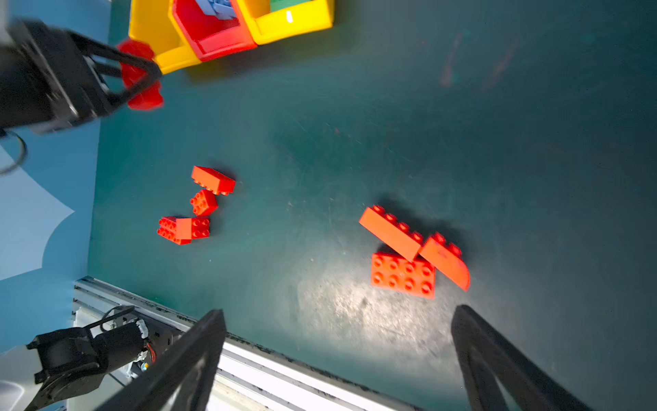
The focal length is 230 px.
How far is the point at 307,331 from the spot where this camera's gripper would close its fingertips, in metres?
0.242

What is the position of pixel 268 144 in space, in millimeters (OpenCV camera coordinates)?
(-89, -66, 345)

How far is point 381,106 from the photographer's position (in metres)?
0.277

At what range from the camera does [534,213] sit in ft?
0.695

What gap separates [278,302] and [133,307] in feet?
1.069

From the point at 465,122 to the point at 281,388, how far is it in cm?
38.1

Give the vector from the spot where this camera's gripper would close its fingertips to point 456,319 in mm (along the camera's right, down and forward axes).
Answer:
(52, -3, -2)

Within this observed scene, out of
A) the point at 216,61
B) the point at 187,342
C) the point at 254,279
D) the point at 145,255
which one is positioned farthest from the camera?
the point at 145,255

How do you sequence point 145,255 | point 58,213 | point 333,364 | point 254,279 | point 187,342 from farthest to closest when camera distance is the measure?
point 58,213
point 145,255
point 254,279
point 333,364
point 187,342

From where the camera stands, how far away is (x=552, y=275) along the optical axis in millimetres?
204

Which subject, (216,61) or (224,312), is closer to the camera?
(224,312)

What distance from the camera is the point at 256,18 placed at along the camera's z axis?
0.312 m

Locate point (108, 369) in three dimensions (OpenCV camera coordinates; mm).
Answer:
(-339, 257, 357)

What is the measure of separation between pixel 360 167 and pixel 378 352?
0.661 ft

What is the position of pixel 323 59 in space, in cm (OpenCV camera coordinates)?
(-0.7, -16.9, 31.4)

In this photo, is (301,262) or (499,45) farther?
(301,262)

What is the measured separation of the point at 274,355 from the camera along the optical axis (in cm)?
32.1

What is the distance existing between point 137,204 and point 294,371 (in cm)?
44.2

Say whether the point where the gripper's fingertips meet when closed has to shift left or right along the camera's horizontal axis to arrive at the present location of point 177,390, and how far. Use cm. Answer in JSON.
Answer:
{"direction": "left", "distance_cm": 4.9}

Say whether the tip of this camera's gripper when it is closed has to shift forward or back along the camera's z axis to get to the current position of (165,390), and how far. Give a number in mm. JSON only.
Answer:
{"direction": "back", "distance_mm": 29}

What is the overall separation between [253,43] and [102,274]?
0.588 m

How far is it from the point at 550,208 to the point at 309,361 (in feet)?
1.013

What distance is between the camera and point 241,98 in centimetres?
37.3

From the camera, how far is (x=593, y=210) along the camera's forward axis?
19.6 cm

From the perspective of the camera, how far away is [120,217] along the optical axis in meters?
0.506

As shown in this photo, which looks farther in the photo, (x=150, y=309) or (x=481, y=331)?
(x=150, y=309)

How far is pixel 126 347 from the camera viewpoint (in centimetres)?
38.1
